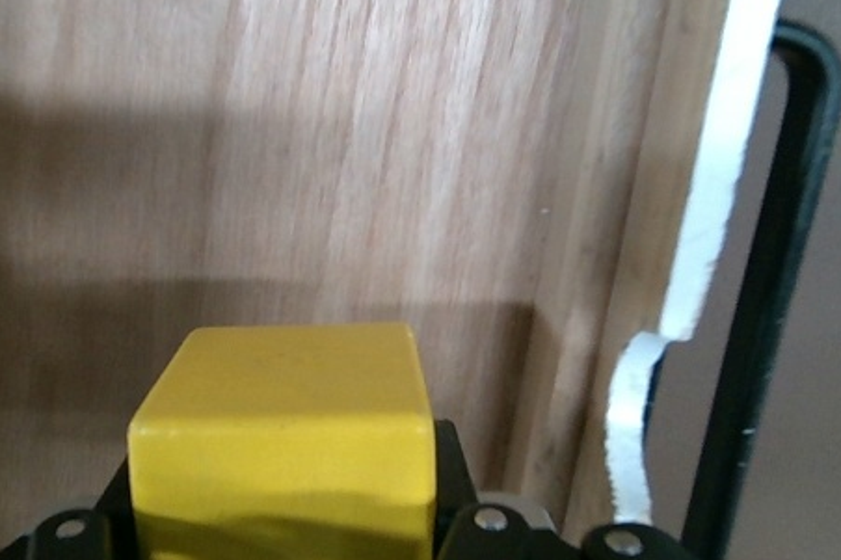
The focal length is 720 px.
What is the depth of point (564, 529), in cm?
18.4
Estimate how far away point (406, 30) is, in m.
0.203
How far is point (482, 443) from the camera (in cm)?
22.7
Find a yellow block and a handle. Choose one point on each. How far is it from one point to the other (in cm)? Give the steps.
Yellow block: at (283, 460), depth ≈ 11.5 cm
Handle: at (780, 302), depth ≈ 17.3 cm
Gap in the image plane ≈ 11.6 cm
Depth gap = 17.3 − 11.5 = 5.8 cm
Distance = √(gap in the image plane² + depth gap²) = √(11.6² + 5.8²) = 13.0 cm
